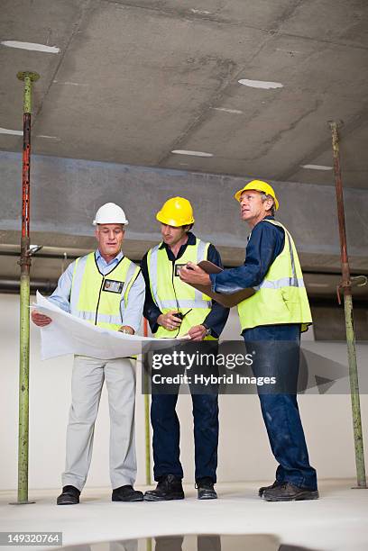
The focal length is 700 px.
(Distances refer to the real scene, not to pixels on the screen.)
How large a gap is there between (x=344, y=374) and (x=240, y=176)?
12.0ft

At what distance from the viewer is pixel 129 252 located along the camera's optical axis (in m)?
6.64

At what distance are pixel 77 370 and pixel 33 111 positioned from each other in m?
2.07

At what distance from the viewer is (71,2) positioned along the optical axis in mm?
3826

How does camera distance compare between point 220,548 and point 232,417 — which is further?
point 232,417

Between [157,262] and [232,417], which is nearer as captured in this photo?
[157,262]

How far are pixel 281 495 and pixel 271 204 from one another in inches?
64.5

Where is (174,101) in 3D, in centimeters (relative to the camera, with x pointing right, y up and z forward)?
(-7, 123, 498)

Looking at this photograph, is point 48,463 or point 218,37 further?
point 48,463

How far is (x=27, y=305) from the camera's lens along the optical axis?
14.7 ft

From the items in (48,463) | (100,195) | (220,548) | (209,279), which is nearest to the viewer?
(220,548)

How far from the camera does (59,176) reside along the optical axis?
590 centimetres

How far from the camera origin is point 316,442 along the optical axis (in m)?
8.23

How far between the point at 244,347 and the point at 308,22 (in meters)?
1.90

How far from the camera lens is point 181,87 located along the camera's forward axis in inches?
189

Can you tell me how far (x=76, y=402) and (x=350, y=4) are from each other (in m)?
2.72

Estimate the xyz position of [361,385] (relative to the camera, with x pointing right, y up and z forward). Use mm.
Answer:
(2169, -1352, 8609)

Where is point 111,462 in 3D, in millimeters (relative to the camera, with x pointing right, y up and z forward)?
(-412, -1062, 3992)

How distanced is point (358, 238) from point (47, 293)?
3.20m

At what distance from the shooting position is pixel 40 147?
5723mm

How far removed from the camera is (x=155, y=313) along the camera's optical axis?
427cm

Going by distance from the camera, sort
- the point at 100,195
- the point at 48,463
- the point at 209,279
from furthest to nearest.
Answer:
1. the point at 48,463
2. the point at 100,195
3. the point at 209,279

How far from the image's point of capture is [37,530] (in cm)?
261
